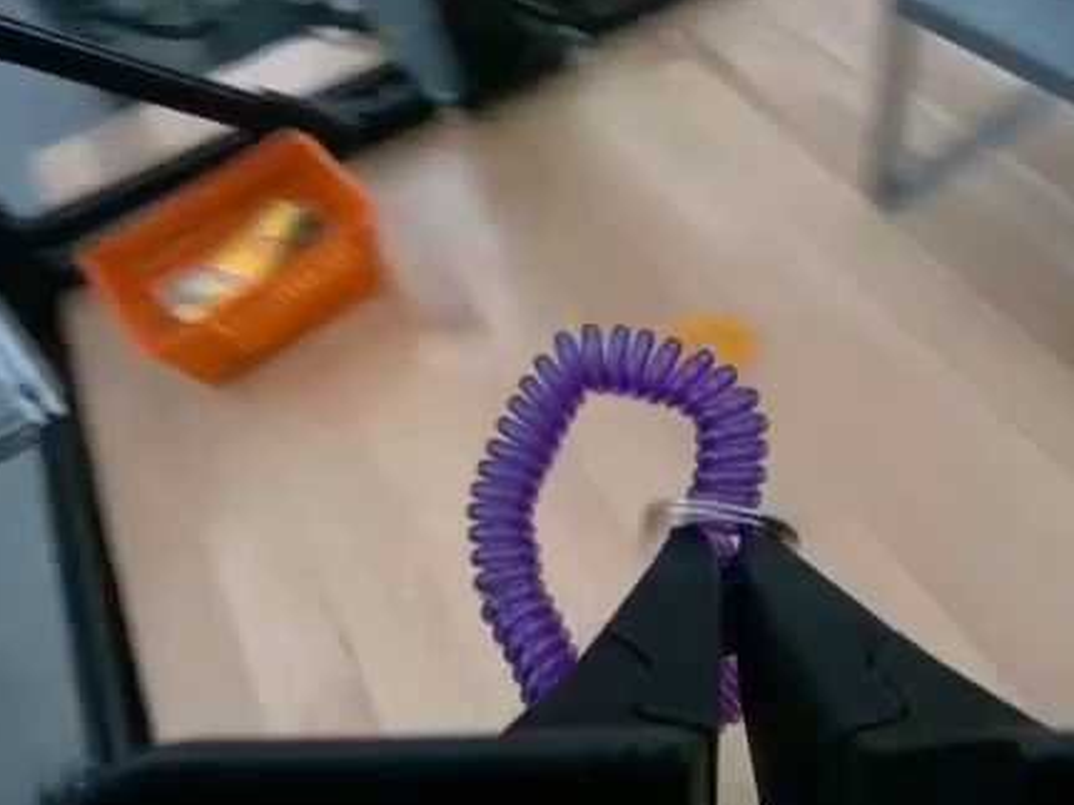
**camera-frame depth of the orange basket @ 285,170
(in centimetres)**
51.6 centimetres

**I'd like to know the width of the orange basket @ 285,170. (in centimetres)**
15.2 centimetres

